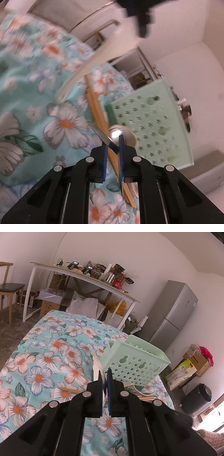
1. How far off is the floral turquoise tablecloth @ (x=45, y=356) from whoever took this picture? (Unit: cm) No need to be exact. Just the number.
22
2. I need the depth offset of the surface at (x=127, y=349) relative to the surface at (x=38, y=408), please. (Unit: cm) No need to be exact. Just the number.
9
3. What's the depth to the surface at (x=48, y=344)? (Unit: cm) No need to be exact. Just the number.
26
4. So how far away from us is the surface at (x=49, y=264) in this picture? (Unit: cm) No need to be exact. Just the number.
63
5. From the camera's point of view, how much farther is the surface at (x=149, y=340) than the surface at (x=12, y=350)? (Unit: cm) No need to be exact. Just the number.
141
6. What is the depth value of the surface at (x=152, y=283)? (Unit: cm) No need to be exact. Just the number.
192
